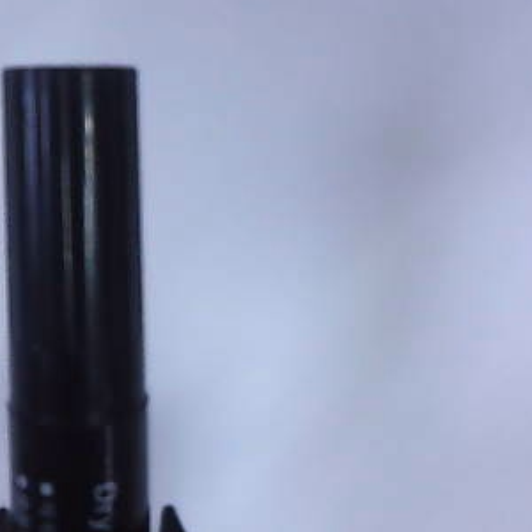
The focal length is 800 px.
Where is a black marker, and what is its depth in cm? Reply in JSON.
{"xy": [78, 447], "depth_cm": 8.3}
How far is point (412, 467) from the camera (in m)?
0.155
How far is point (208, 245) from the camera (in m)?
0.153
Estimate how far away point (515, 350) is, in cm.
15.5
